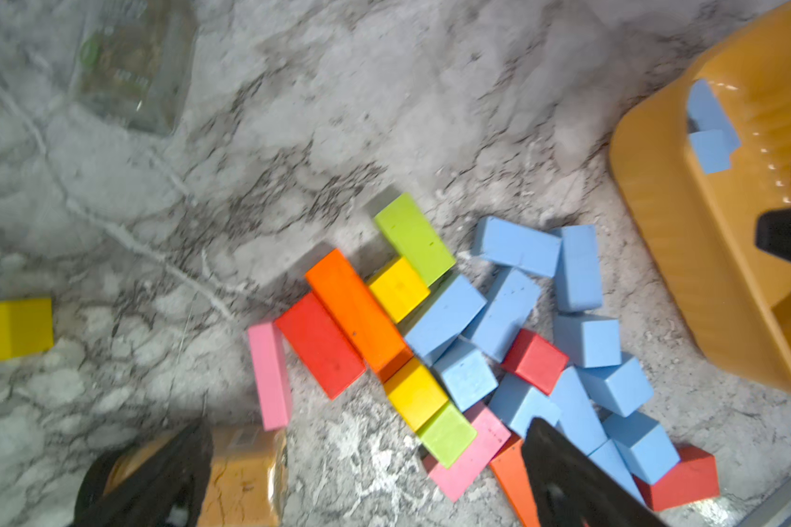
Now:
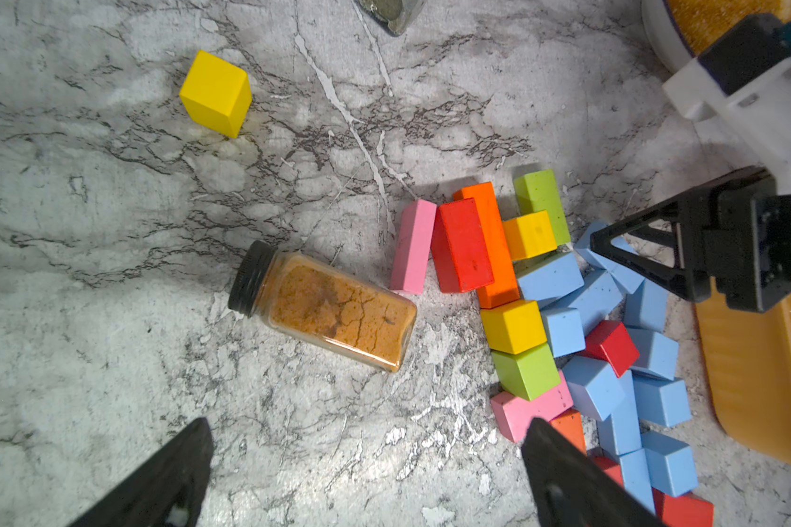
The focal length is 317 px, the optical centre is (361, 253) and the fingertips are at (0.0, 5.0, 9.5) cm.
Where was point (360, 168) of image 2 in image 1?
[194, 303]
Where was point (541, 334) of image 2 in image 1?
[439, 395]
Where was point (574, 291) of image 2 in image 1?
[476, 316]
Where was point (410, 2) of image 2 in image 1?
[155, 94]
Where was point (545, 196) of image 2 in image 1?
[407, 229]
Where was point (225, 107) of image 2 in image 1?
[2, 351]
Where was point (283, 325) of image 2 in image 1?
out of view
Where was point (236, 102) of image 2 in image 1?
[12, 336]
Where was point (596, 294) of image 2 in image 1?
[506, 302]
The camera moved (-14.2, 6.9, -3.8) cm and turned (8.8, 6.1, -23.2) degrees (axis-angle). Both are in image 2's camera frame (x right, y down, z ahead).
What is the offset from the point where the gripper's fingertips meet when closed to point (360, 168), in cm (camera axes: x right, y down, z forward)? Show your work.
Match in image 1: (194, 303)
Lens distortion: small
Without the rotation = (194, 303) rotated by (-8.8, -6.1, 23.2) degrees = (128, 274)
Shift in x = 128 - 360 = -232 px
Pixels from centre = 128 - 361 = -233 px
Depth = (focal length × move right - pixels from centre × move ahead) / shift = (317 × (-14.2) - (-233) × (-3.8)) / (-232) = (-4501.4 - 885.4) / (-232) = -5386.8 / (-232) = 23.2 cm
Right of the camera ≈ 0.0 cm
Down from the camera ≈ -5.8 cm
From the fingertips = (right, down, depth) - fingertips = (0.0, -5.8, 23.2) - (0.0, 5.0, 9.5) = (0.0, -10.8, 13.7) cm
Between the fingers? no
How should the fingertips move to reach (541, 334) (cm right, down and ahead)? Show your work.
Match in image 1: (439, 395)
Lens distortion: small
Without the rotation = (439, 395) rotated by (-8.8, -6.1, 23.2) degrees = (333, 470)
Shift in x = 333 - 541 = -208 px
Pixels from centre = 333 - 361 = -28 px
Depth = (focal length × move right - pixels from centre × move ahead) / shift = (317 × (-14.2) - (-28) × (-3.8)) / (-208) = (-4501.4 - 106.4) / (-208) = -4607.8 / (-208) = 22.2 cm
Right of the camera ≈ 12.6 cm
Down from the camera ≈ 5.3 cm
From the fingertips = (right, down, depth) - fingertips = (12.6, 5.3, 22.2) - (0.0, 5.0, 9.5) = (12.6, 0.3, 12.7) cm
Between the fingers? no
